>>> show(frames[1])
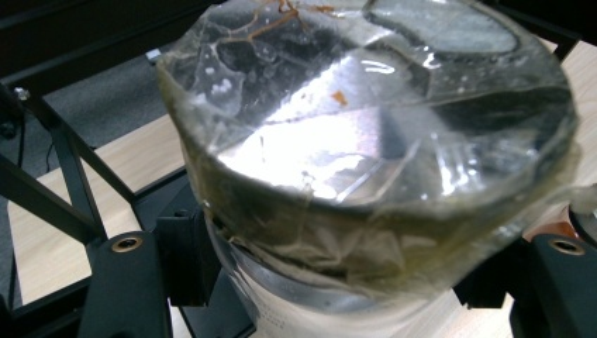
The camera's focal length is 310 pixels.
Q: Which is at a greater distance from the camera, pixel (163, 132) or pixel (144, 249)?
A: Pixel (163, 132).
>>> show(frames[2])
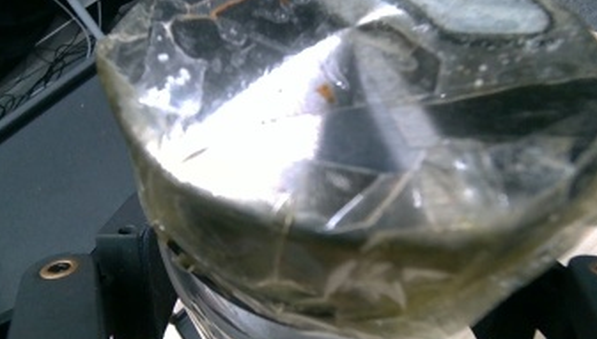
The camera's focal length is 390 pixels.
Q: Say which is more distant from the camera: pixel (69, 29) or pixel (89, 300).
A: Pixel (69, 29).
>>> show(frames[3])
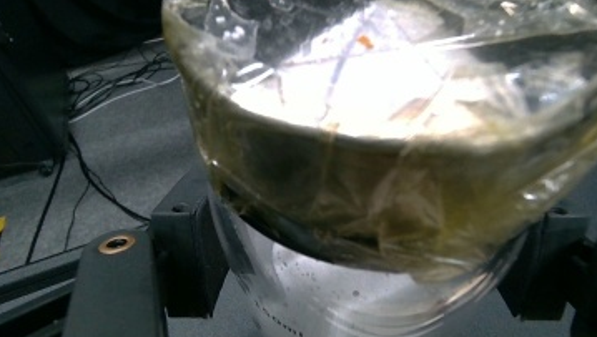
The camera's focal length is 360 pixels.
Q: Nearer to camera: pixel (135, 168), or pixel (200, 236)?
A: Pixel (200, 236).
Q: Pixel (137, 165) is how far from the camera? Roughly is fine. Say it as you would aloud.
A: One hundred thirty-nine centimetres.
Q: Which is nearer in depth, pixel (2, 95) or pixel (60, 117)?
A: Pixel (2, 95).
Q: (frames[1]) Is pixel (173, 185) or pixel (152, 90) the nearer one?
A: Pixel (173, 185).
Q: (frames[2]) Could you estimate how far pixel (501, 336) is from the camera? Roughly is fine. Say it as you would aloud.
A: Eight centimetres.
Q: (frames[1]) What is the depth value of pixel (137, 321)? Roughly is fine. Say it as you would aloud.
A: Five centimetres.
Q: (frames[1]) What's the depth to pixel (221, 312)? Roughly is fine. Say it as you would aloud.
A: Thirty centimetres.
